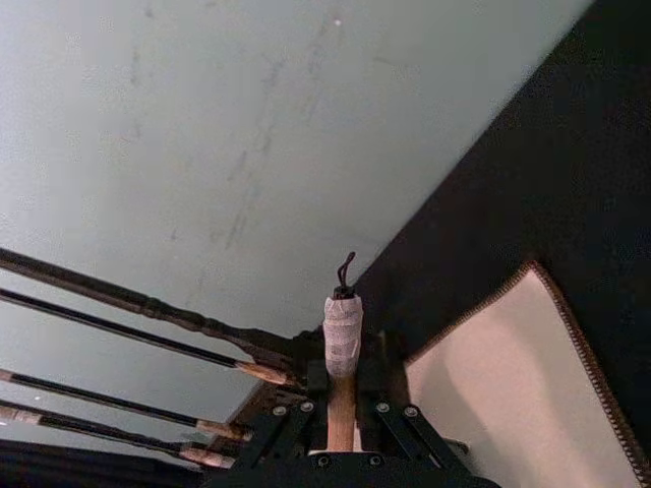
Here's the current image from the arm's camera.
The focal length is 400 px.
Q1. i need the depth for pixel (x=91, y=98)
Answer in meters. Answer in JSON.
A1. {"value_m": 0.345}

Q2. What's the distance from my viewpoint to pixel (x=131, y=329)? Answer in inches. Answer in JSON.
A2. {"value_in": 10.4}

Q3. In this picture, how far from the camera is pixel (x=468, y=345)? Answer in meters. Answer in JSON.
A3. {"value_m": 0.273}

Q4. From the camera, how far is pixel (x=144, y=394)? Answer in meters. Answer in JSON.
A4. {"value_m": 0.763}

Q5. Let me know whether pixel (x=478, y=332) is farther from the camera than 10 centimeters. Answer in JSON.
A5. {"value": true}

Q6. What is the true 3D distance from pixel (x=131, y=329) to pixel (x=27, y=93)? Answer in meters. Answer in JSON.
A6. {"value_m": 0.241}

